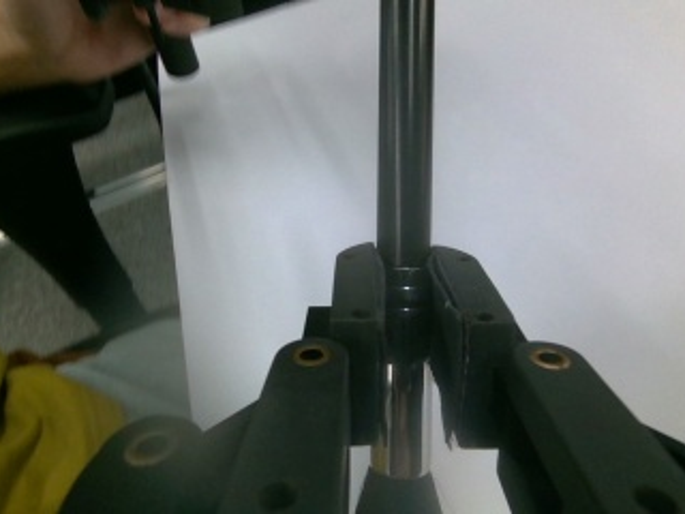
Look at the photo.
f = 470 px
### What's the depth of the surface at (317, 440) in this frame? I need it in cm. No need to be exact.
5

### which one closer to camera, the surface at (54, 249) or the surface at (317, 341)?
surface at (317, 341)

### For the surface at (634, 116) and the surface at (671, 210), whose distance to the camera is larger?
surface at (634, 116)

